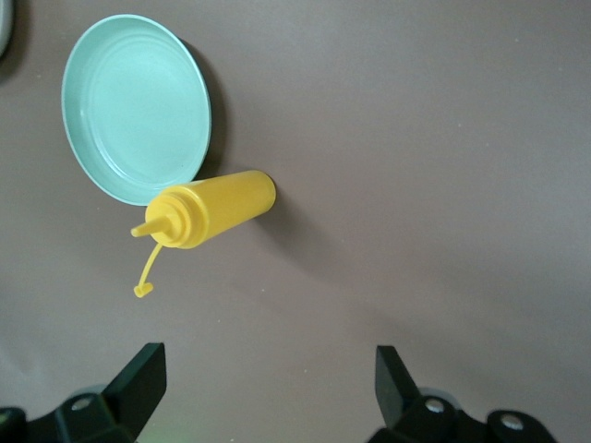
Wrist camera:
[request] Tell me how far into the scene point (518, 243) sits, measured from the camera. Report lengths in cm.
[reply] 31.2 centimetres
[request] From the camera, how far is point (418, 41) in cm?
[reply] 30.1 centimetres
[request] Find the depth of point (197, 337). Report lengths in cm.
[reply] 46.2 centimetres
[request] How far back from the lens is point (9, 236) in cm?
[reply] 53.9 centimetres
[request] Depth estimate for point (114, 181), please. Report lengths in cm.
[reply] 42.4 centimetres
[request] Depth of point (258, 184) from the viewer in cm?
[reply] 34.2 centimetres
